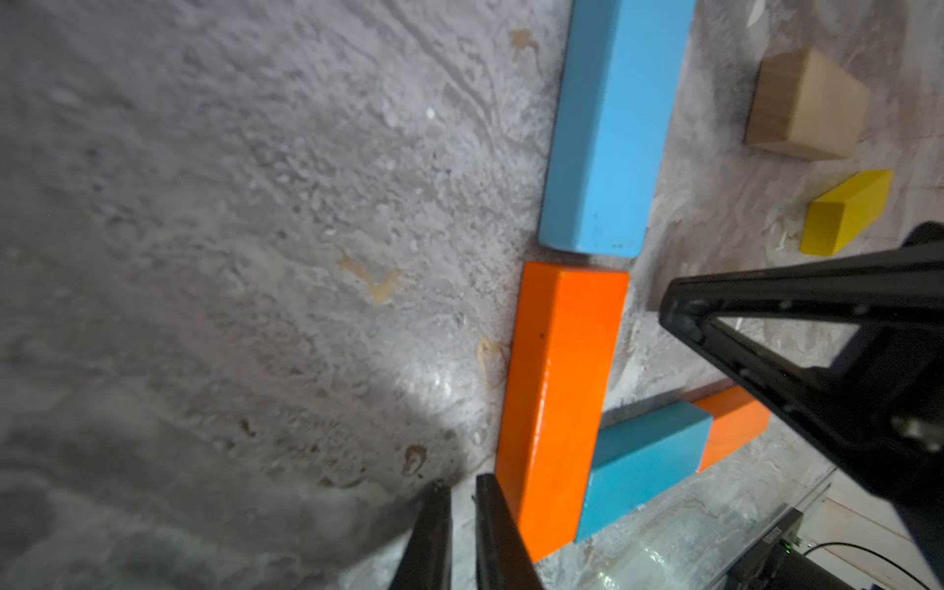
<question>Is the pointing axis of your fingers within 2.4 centimeters of the orange neck block seen at (x=559, y=378)? Answer yes or no.</question>
<answer>no</answer>
<question>Tell me how much farther the gripper must advance to line up with the orange neck block seen at (x=559, y=378).</question>
<answer>1 centimeter</answer>
